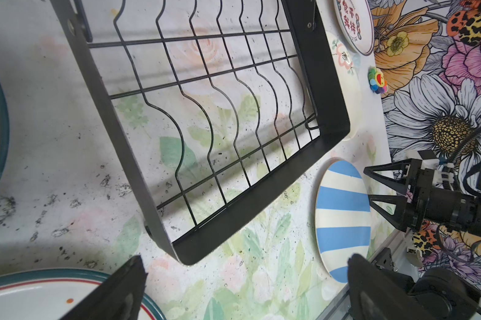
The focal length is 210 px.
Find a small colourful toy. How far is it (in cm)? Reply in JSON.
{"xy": [379, 87], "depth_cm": 55.2}
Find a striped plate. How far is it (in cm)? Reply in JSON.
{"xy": [342, 213], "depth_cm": 39.4}
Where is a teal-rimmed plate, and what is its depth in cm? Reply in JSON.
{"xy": [9, 306], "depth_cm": 13.4}
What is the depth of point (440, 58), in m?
0.555
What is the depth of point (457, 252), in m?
0.570
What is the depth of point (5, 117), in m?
0.123
